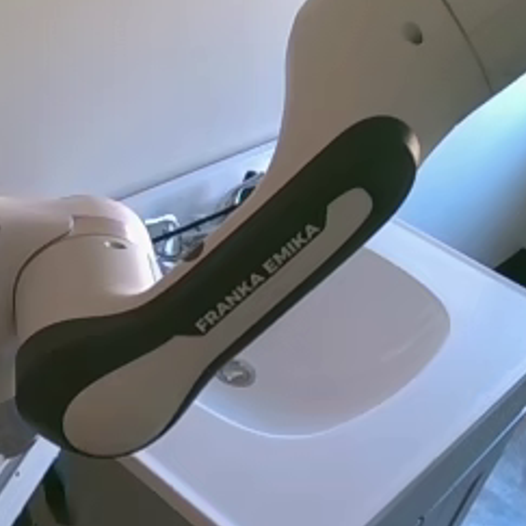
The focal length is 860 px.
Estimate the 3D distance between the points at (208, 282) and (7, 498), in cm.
27.7
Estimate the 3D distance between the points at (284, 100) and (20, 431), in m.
0.282
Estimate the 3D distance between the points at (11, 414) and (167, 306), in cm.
17.7
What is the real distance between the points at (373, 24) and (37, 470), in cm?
40.1
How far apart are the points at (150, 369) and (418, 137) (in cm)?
18.8
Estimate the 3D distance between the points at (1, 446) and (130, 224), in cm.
17.9
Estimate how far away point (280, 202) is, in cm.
43.9
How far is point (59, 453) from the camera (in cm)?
71.5
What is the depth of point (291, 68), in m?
0.465
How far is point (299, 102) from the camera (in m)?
0.451
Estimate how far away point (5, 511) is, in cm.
64.4
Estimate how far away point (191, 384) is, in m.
0.484
